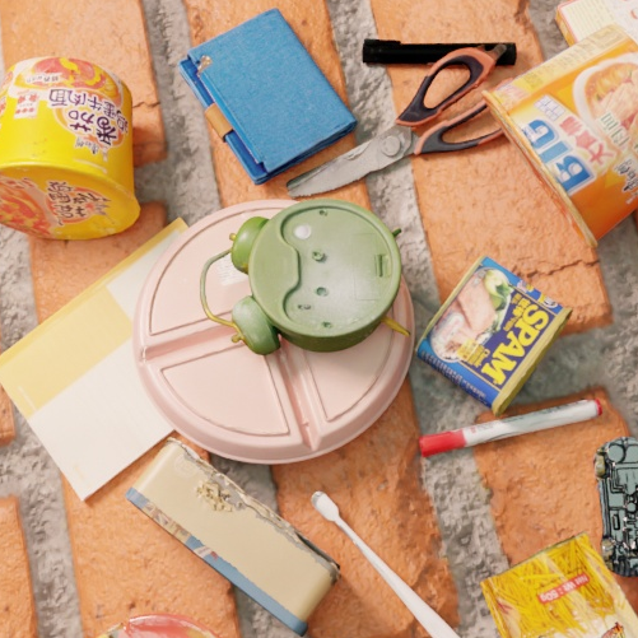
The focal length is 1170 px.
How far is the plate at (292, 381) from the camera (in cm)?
93.7
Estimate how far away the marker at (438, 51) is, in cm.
100.1
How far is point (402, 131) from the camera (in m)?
0.978
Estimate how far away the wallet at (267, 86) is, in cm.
100.0
